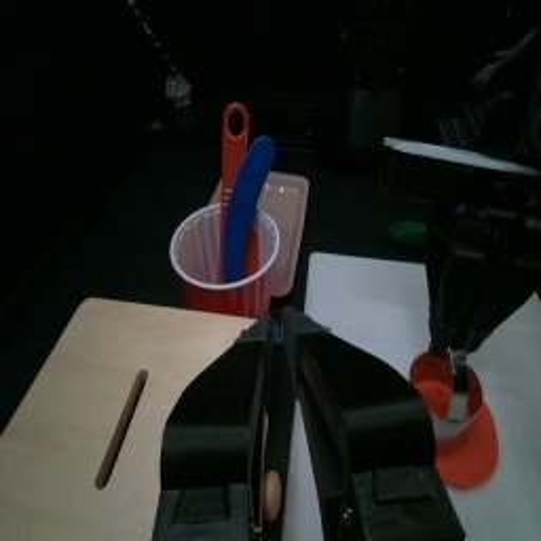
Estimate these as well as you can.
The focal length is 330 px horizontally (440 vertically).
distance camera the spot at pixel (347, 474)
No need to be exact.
It's 3 in away.
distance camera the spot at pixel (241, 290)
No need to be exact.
It's 10 in away.
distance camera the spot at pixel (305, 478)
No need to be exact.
It's 11 in away.
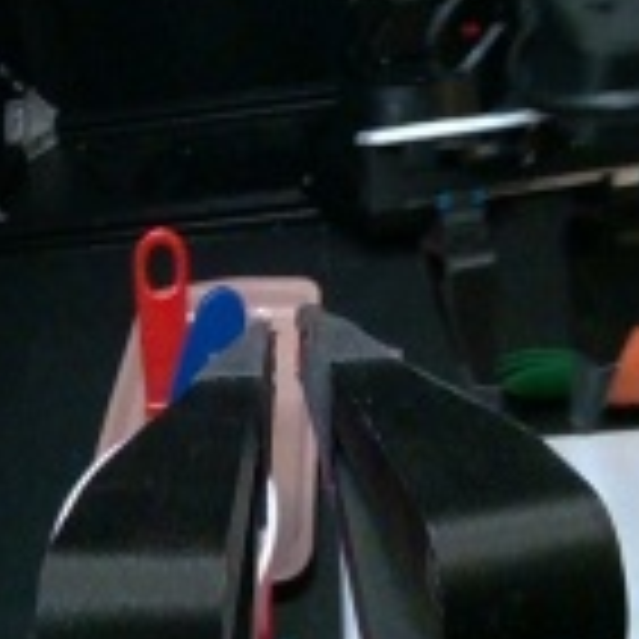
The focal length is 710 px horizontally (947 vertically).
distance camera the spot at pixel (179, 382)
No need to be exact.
It's 12 in away.
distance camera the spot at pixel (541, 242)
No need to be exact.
It's 22 in away.
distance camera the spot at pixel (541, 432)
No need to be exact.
It's 17 in away.
